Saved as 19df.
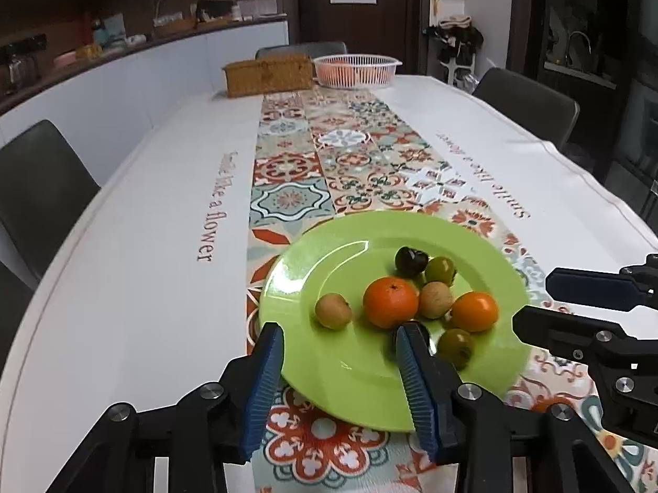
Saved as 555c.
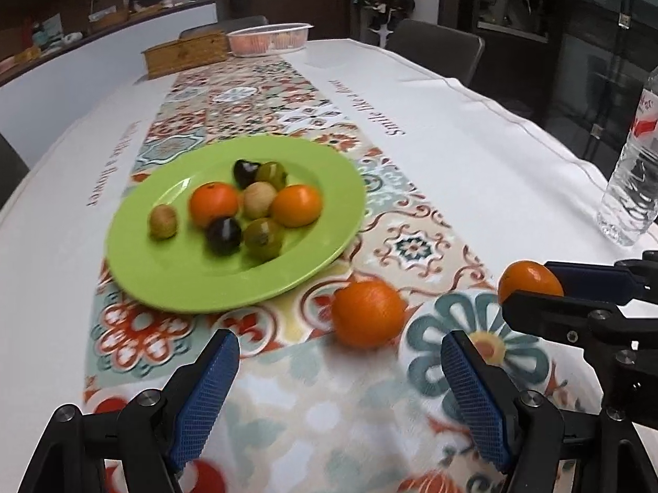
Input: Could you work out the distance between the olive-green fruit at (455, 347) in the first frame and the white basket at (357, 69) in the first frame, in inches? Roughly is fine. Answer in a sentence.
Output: distance from the olive-green fruit at (455, 347) in the first frame to the white basket at (357, 69) in the first frame is roughly 33 inches
